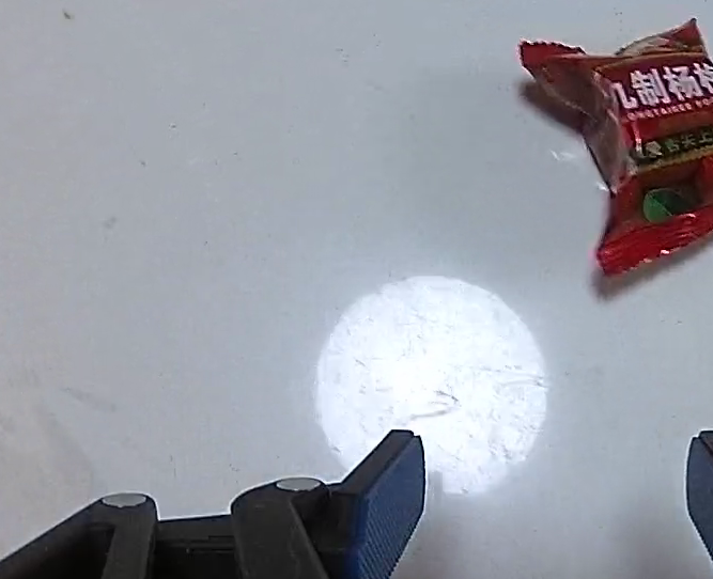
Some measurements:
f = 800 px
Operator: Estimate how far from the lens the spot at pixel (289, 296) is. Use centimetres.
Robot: 24.1 cm
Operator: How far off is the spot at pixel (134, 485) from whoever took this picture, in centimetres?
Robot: 23.1 cm
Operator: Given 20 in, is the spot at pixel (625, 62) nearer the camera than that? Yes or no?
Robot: yes
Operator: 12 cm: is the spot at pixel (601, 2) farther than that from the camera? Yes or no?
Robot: yes
